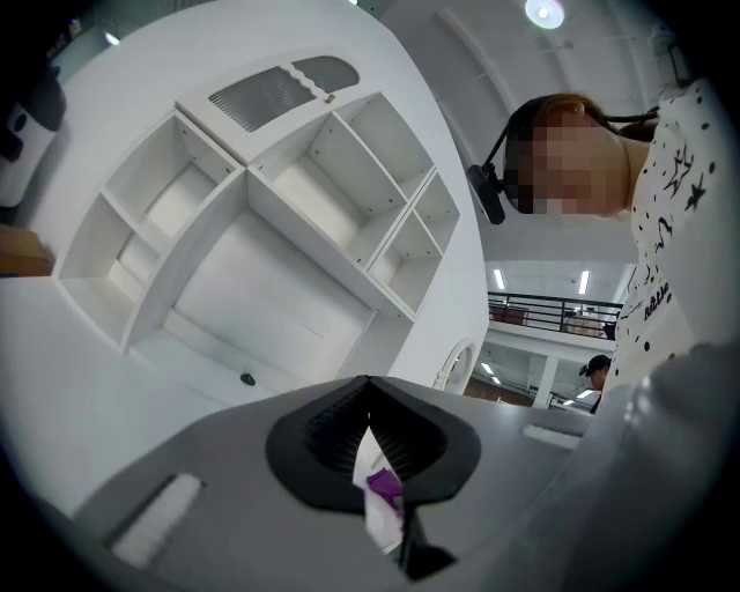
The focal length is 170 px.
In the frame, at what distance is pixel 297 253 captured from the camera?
610 millimetres

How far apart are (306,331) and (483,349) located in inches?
205.22

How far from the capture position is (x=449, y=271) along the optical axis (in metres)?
1.198

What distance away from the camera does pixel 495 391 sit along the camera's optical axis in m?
4.740

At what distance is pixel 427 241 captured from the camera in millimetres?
681

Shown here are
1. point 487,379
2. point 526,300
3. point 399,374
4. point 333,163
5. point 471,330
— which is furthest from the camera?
point 487,379

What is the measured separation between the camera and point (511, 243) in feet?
12.420

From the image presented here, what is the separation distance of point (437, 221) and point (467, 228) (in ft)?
2.356

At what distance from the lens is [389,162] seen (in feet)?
2.450

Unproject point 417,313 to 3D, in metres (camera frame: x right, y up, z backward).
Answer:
(0.181, -0.085, -0.636)

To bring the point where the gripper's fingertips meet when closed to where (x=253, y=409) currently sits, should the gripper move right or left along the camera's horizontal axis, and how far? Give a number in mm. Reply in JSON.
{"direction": "left", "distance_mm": 59}

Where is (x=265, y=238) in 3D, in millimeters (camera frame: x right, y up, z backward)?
(-361, 182, -537)

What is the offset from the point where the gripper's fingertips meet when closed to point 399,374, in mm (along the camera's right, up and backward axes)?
(170, -444, -866)

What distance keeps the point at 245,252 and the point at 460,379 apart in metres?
2.057

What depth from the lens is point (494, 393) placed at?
4707 millimetres

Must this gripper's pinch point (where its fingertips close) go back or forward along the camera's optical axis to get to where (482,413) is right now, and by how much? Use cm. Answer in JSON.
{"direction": "back", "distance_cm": 5.1}

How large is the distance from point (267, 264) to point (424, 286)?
0.598 meters

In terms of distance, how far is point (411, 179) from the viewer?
71.7 cm

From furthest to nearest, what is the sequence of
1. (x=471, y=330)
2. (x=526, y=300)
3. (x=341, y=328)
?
1. (x=526, y=300)
2. (x=471, y=330)
3. (x=341, y=328)

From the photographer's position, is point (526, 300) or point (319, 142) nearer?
point (319, 142)

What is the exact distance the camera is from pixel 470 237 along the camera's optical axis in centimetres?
140.1

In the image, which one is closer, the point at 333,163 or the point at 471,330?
the point at 333,163

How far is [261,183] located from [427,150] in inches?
27.14

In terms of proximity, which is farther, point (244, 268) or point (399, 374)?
point (399, 374)

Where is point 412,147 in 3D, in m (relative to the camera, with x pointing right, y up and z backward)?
(0.187, 0.635, -0.627)

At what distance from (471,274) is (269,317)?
62.02 inches

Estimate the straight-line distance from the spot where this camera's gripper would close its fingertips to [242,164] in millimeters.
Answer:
469
